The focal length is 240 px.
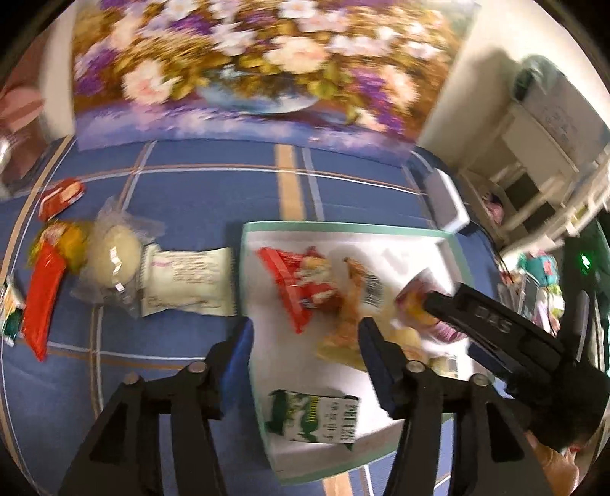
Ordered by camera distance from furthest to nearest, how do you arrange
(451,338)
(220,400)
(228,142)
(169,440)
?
(228,142) → (451,338) → (169,440) → (220,400)

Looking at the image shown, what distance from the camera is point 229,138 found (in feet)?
0.989

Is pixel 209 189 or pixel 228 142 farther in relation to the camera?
pixel 228 142

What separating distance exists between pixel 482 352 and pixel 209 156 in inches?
15.74

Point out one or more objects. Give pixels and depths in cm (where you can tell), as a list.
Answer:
- long red sachet (41, 305)
- small red packet (61, 196)
- blue plaid cloth (198, 202): 24.2 cm
- clear-wrapped pale bun (114, 255)

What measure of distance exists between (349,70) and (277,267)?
289 millimetres

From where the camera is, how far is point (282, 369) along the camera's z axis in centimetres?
18.7

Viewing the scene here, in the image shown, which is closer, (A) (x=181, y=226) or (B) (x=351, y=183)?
(A) (x=181, y=226)

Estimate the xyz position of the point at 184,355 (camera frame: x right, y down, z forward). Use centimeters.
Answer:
(-10.3, 8.0, 17.1)

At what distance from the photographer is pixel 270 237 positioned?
0.235 metres

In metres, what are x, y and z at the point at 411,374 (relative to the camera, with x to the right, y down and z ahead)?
(0.039, 0.041, 0.071)

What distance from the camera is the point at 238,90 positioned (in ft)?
0.801

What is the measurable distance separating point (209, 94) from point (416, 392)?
362 millimetres

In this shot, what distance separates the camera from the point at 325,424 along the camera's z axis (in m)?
0.151

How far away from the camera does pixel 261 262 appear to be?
0.746 ft

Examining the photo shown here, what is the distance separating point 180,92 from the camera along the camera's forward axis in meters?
0.222

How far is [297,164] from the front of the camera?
0.313 meters

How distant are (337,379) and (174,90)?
0.399m
